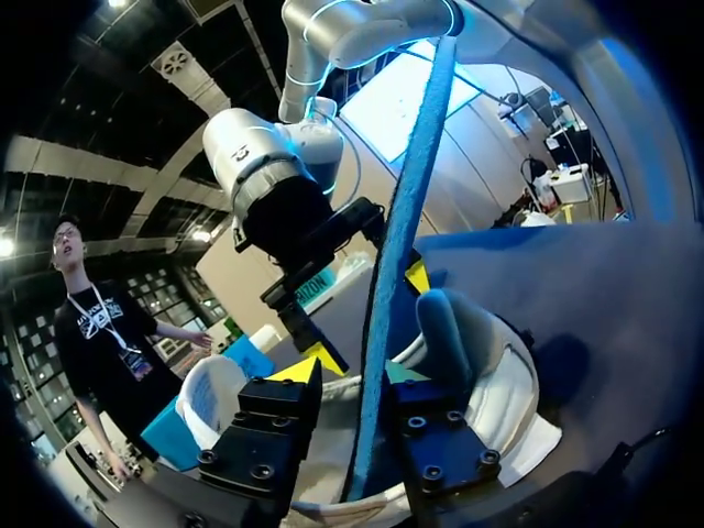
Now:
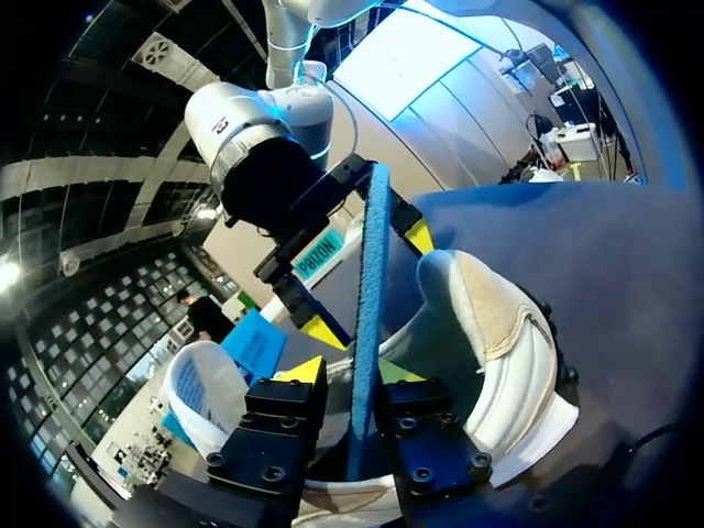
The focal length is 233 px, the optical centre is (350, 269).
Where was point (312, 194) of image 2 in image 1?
[323, 230]
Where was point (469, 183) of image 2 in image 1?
[462, 227]
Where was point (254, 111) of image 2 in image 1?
[273, 145]
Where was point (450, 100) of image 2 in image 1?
[449, 143]
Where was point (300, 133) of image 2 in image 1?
[312, 170]
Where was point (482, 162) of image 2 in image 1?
[476, 206]
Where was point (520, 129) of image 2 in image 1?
[515, 173]
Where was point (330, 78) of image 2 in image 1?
[337, 115]
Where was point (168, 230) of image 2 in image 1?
[162, 246]
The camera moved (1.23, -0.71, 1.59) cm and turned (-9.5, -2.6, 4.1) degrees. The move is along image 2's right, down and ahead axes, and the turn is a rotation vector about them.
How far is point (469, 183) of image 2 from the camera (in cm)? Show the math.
Same point in image 1: (462, 227)
Lens distortion: too large to triangulate
Depth by eye ≈ 187.3 cm
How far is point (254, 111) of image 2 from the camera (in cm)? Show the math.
Same point in image 1: (273, 145)
Lens distortion: too large to triangulate
Depth by eye ≈ 18.1 cm
